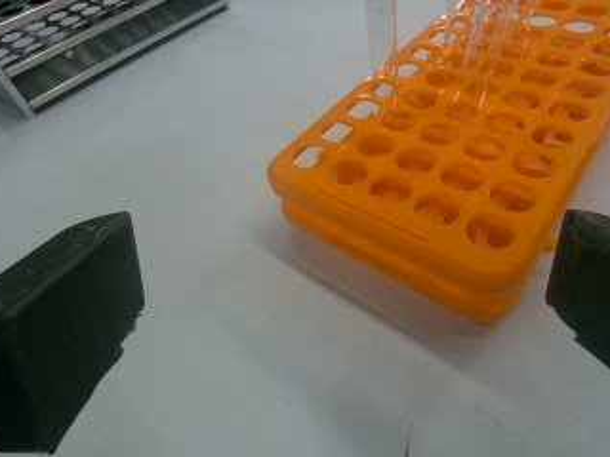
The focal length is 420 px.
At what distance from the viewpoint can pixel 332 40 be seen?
0.382 m

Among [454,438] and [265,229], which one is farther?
[265,229]

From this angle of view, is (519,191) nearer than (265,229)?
Yes

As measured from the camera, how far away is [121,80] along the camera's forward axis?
0.390 meters

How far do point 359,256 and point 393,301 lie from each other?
28 mm

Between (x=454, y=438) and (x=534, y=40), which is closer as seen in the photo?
(x=454, y=438)

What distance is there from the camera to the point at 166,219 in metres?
0.259

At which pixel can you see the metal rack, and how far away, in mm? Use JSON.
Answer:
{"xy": [73, 48], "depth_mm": 372}

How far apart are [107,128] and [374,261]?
0.261 meters

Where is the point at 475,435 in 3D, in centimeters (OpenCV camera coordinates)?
(6.5, 7.9, 15.6)

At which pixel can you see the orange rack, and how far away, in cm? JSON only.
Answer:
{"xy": [483, 143], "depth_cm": 19.3}

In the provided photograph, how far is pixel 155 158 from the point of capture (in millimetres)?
302

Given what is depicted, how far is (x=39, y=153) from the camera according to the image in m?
0.330

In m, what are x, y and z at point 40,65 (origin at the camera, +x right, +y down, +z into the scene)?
(-0.228, -0.141, 0.360)

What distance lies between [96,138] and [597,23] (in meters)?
0.359

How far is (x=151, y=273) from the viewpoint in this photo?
233 mm

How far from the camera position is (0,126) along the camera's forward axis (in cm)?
36.5

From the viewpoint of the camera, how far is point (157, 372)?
19.3 cm
